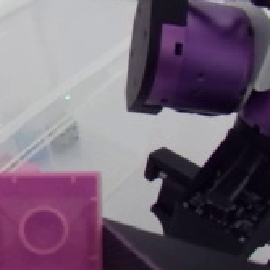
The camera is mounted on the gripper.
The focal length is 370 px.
The range from the camera to the red duplo brick @ (x=46, y=230) is nine centimetres.
Relative to the camera, pixel (x=36, y=133) sits at a depth of twenty centimetres.
As for pixel (x=54, y=212) and pixel (x=185, y=199), the farther away is pixel (x=185, y=199).
The distance between the lens and pixel (x=269, y=99) is eighteen centimetres.
The camera is separated from pixel (x=182, y=57) by sixteen centimetres.
Along the camera's viewing axis, pixel (x=68, y=81) is twenty-two centimetres out.
From the viewpoint of this photo, pixel (x=83, y=76) is twenty-two centimetres away.
The estimated distance from the red duplo brick @ (x=46, y=230) to pixel (x=185, y=199) is eleven centimetres.
